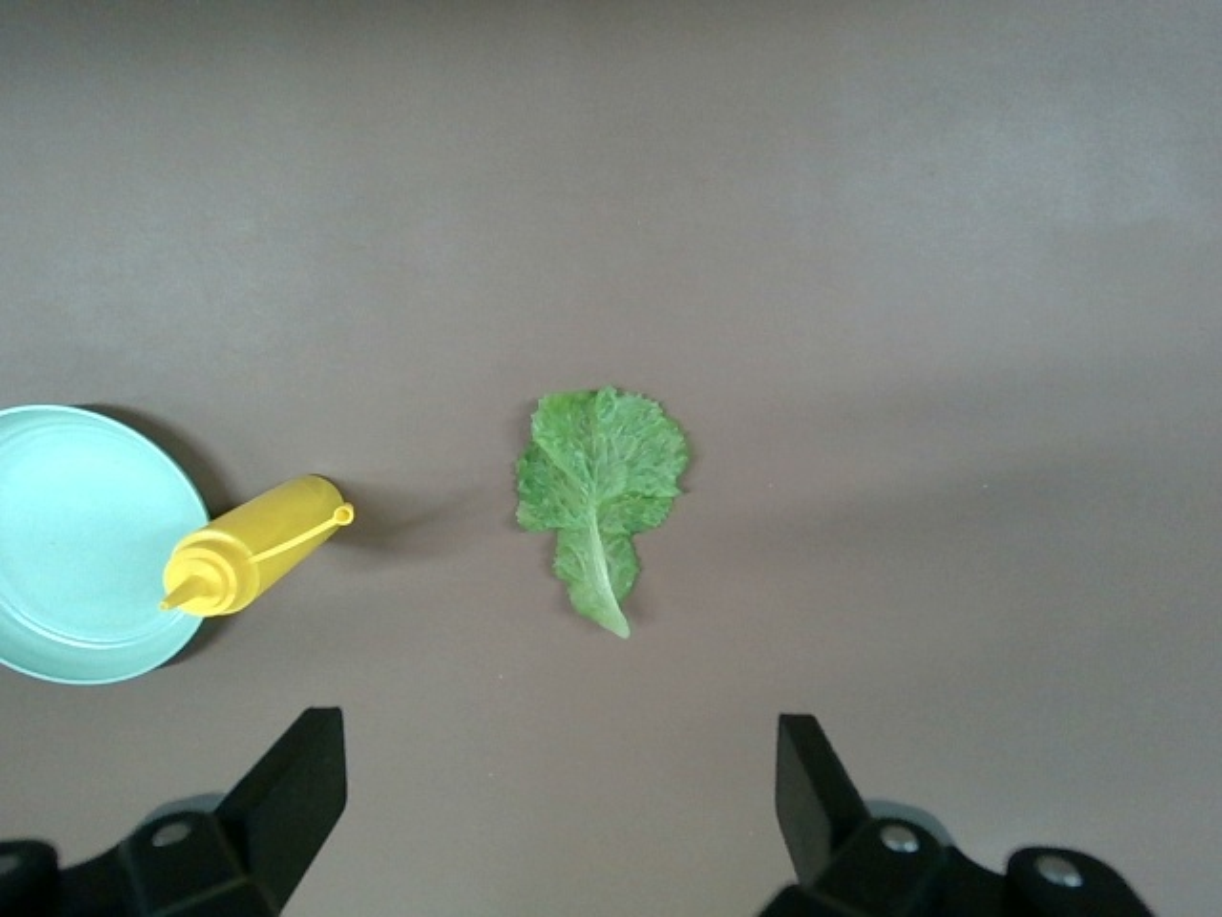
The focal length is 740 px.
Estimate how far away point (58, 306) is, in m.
0.490
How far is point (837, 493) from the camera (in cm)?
52.7
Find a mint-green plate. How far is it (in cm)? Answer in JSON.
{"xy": [100, 507], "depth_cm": 51.1}
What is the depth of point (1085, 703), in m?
0.566
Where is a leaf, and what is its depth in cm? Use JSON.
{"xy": [604, 459], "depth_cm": 50.3}
